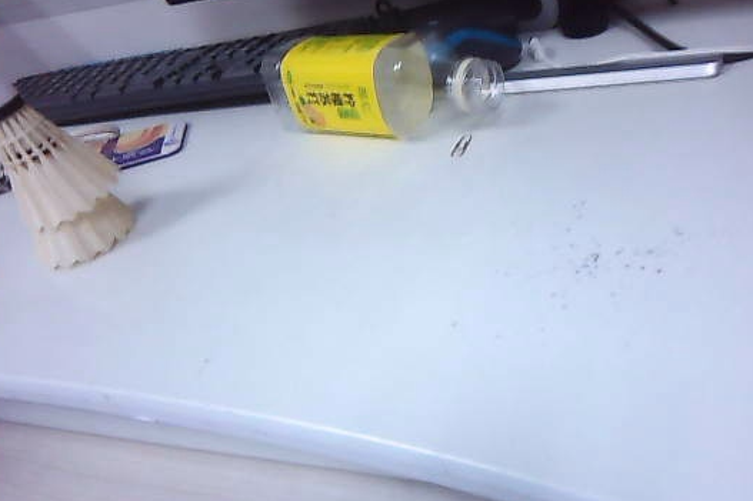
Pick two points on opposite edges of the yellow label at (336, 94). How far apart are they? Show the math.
Actual span ≈ 6.3 cm
Opposite edges: (334, 132), (341, 35)
Apparent span = √((341 - 334)² + (132 - 35)²) = 97 px
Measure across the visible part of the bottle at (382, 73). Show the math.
Actual span ≈ 6.3 cm
Opposite edges: (381, 34), (384, 137)
Apparent span = √((384 - 381)² + (137 - 34)²) = 103 px
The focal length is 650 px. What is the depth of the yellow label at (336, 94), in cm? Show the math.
Distance from the camera = focal length · actual span / apparent span = 650 · 6.3 / 97 = 42.2 cm
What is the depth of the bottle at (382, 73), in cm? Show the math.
Distance from the camera = focal length · actual span / apparent span = 650 · 6.3 / 103 = 39.8 cm
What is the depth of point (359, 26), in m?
0.542
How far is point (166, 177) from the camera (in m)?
0.467
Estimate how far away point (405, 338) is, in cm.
26.9
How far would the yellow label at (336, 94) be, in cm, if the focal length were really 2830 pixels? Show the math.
Distance from the camera = focal length · actual span / apparent span = 2830 · 6.3 / 97 = 183.8 cm
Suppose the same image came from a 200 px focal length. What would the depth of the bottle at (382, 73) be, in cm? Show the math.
Distance from the camera = focal length · actual span / apparent span = 200 · 6.3 / 103 = 12.2 cm
